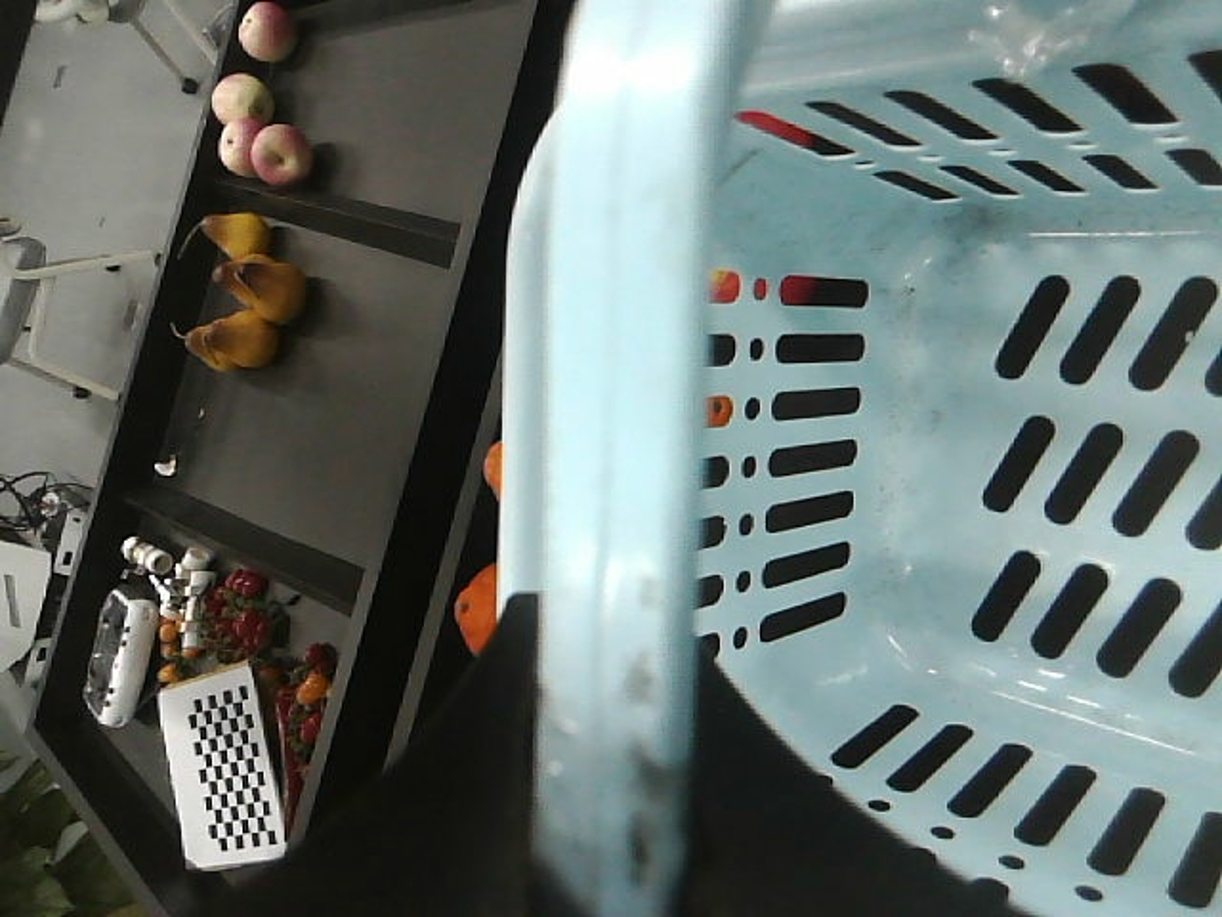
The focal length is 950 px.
State which way the apple must move sideways for it to be horizontally centred in the photo.
right
The spot occupied by the apple located at (281,157) is where the basket located at (944,535) needs to end up; what move in the camera's left/right, up/down and forward/back directions gets it there? (in centimeters) Use signs: + is right and down and forward.
(-50.3, -36.7, +90.8)
is the apple too wide for a gripper opening of 4 cm? (yes/no)
Yes
